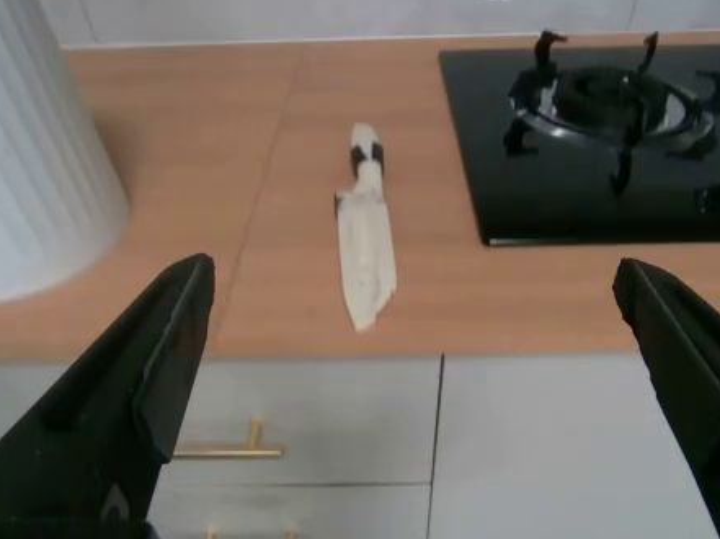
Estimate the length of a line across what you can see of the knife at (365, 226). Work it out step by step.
Actual size: about 4.1 cm
Opposite edges: (339, 229), (391, 224)
Apparent size = sqrt((391 - 339)^2 + (229 - 224)^2) = 52 px
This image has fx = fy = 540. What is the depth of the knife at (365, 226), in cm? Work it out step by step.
Depth = focal length * actual size / apparent size = 540 * 4.1 / 52 = 42.6 cm
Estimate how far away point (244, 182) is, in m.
0.484
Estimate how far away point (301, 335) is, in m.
0.365
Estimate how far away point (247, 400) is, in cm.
44.6
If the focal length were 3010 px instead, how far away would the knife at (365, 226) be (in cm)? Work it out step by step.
Depth = focal length * actual size / apparent size = 3010 * 4.1 / 52 = 237.3 cm
